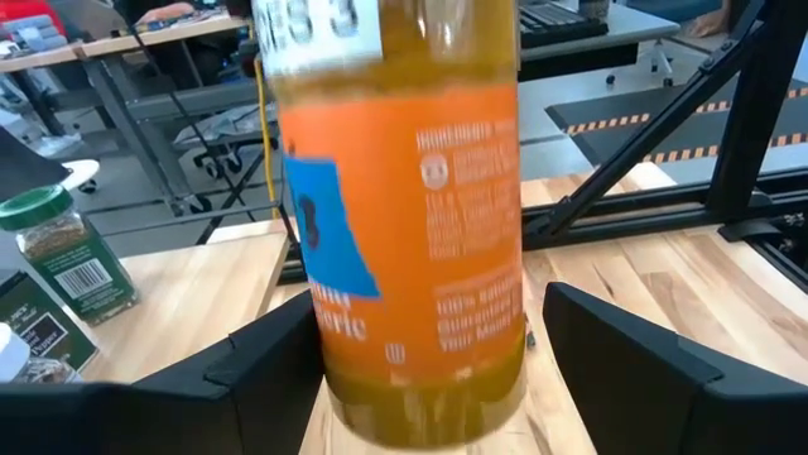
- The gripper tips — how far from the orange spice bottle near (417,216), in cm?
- 4.8 centimeters.
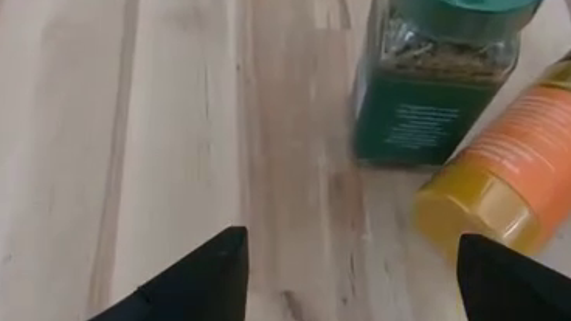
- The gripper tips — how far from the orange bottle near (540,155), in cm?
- 10.1 centimeters.
